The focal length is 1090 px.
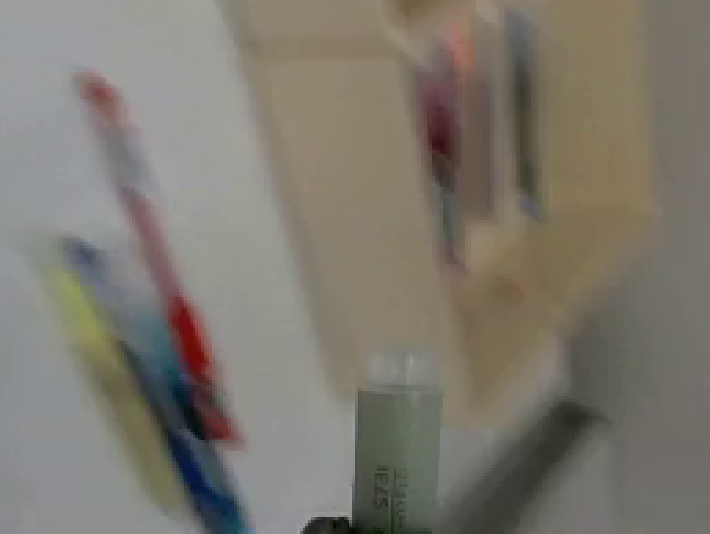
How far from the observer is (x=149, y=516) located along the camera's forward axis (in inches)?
15.99

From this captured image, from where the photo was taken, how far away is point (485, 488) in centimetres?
64.8

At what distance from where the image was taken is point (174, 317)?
1.331 feet

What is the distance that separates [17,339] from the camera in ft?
1.160

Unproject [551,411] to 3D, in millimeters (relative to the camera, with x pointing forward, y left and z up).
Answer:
(743, -138, -101)

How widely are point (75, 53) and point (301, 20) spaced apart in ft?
0.278

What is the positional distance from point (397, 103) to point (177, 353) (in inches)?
4.81

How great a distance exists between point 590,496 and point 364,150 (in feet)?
1.393

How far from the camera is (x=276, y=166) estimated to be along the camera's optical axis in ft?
1.485

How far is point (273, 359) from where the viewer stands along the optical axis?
1.517ft

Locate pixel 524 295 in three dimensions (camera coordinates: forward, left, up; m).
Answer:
(0.550, -0.087, -0.015)

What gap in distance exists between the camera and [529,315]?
533 mm

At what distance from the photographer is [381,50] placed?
39.7cm

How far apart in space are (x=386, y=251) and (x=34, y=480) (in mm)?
163

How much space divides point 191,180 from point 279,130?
47 millimetres

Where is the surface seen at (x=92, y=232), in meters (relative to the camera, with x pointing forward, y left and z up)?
(0.377, 0.088, 0.010)

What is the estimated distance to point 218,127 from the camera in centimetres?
42.6
